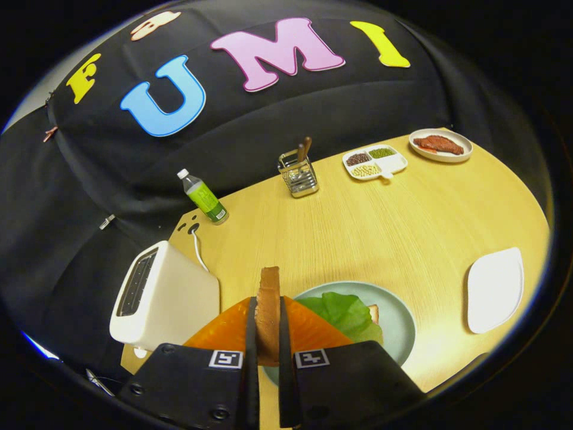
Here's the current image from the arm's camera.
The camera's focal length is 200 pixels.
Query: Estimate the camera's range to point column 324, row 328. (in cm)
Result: The camera is separated from point column 324, row 328 by 9.1 cm.
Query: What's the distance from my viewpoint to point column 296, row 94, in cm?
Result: From the viewpoint of this photo, point column 296, row 94 is 49.9 cm away.
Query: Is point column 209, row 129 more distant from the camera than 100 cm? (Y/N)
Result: N.
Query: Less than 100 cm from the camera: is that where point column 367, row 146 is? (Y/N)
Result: Y.
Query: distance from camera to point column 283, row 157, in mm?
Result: From where the picture was taken, point column 283, row 157 is about 513 mm away.
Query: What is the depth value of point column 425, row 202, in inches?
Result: From the lens, point column 425, row 202 is about 12.4 in away.
